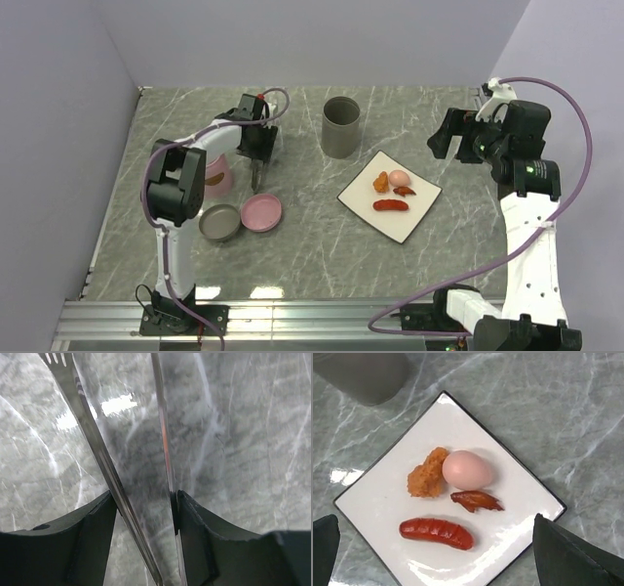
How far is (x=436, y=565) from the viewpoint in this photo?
1.362 ft

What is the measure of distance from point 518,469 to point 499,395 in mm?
106

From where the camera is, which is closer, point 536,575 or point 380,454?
point 536,575

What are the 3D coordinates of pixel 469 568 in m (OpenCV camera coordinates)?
(0.001, 0.121, 0.407)

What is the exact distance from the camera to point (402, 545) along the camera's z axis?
42.8 cm

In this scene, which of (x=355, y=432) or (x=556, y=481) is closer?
(x=556, y=481)

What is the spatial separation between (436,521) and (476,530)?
0.051 metres

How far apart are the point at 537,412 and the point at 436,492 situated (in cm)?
16.4

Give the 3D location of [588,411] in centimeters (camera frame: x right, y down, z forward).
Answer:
(14.7, -7.1, 43.0)

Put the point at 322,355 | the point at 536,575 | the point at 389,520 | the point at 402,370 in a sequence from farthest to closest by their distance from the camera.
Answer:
1. the point at 402,370
2. the point at 389,520
3. the point at 536,575
4. the point at 322,355

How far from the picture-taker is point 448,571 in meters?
0.411

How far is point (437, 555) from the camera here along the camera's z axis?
418 mm

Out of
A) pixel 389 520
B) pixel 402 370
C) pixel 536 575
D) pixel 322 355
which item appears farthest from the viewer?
pixel 402 370

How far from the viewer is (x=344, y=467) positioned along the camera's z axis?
1.571 feet

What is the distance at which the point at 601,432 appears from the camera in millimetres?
423

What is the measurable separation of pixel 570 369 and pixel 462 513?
22.8cm

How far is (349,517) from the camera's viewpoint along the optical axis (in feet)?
1.444

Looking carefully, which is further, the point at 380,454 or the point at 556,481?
the point at 380,454

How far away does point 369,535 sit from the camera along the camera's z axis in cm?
43.6

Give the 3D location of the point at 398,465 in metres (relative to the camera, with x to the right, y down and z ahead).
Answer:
(-0.094, -0.005, 0.448)

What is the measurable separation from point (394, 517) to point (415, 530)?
1.70 inches

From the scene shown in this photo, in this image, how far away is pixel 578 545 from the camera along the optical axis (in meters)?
0.109

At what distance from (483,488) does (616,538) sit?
6.43 inches
